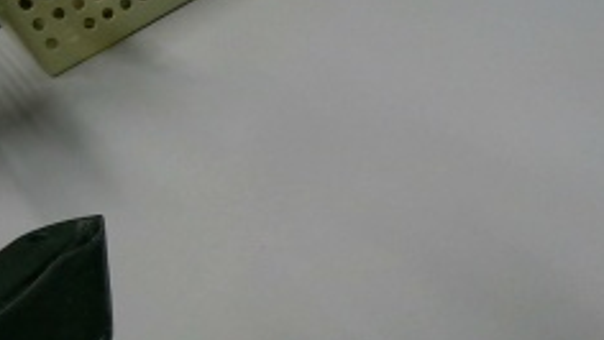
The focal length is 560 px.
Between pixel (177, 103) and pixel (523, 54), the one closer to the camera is pixel (523, 54).
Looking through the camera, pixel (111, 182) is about 29.7 cm away.
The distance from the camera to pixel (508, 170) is 22.7 cm.
